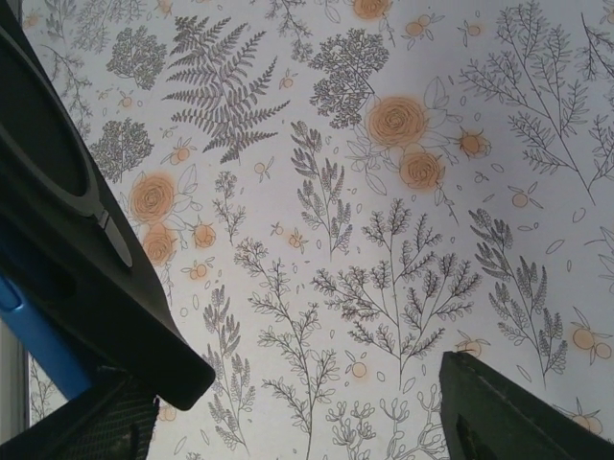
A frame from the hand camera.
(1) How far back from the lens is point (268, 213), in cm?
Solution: 30.0
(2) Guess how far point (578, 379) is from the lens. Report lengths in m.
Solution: 0.235
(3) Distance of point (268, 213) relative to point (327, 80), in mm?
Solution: 112
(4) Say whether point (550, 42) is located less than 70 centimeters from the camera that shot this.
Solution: yes
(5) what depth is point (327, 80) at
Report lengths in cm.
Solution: 31.7
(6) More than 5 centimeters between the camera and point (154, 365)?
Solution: yes
